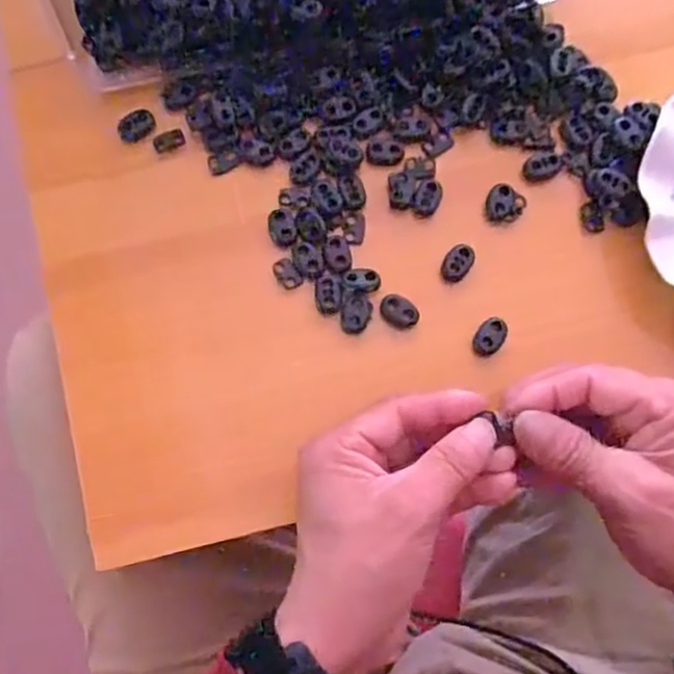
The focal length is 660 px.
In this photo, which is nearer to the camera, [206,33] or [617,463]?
[617,463]

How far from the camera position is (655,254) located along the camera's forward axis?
1.207ft

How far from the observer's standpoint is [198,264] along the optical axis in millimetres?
379

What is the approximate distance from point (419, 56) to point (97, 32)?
0.602 ft

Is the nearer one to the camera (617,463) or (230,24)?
(617,463)

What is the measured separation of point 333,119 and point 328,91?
0.62 inches

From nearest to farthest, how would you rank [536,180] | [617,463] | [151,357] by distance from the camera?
[617,463] < [151,357] < [536,180]

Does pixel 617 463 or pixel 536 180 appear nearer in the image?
pixel 617 463

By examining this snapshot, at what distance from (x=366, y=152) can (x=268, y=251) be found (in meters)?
0.08

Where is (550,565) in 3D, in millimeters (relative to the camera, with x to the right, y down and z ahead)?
(138, 148, 427)

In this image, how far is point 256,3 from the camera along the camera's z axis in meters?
0.38

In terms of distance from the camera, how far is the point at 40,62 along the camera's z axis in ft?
1.24

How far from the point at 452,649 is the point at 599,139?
31.9cm

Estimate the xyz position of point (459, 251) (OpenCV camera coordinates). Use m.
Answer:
(0.068, -0.047, 0.380)

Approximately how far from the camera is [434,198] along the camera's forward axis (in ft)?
1.28

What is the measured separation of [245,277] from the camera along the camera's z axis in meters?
0.38

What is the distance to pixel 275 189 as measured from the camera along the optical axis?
0.39 metres

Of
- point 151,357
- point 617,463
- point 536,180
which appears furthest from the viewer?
point 536,180

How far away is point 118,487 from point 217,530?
0.06 meters

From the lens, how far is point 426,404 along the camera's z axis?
306 millimetres

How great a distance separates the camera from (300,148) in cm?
39.2

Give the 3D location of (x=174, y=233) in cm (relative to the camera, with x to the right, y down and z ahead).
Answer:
(-9.4, -5.9, 38.1)
